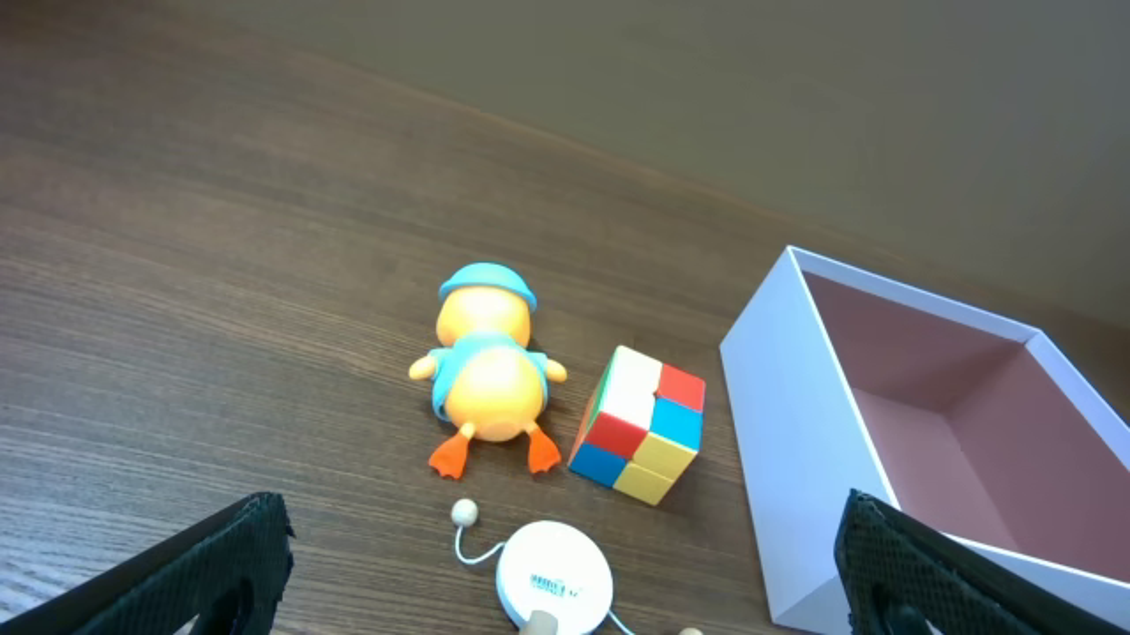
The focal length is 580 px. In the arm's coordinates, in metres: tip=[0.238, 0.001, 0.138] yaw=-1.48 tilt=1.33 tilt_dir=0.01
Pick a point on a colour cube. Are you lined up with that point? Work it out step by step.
Colour cube: at (641, 424)
Going straight down, the gripper lands: below the picture
Error right in the picture: about 0.071 m
Error up in the picture: about 0.117 m
Picture right, in the arm's axes = (cos(yaw), sin(yaw)) = (cos(-1.48), sin(-1.48)) = (0.091, -0.996)
Picture up, in the arm's axes = (-sin(yaw), cos(yaw)) = (0.996, 0.091)
Move = error right * picture right + error up * picture up = 0.071 * (0.091, -0.996) + 0.117 * (0.996, 0.091) = (0.123, -0.060) m
New position = tip + move = (0.238, 0.001) + (0.123, -0.060) = (0.361, -0.059) m
Length of the move = sqrt(0.123^2 + (-0.060)^2) = 0.137 m
Lined up (within 0.02 m)? 0.137 >= 0.02, so no
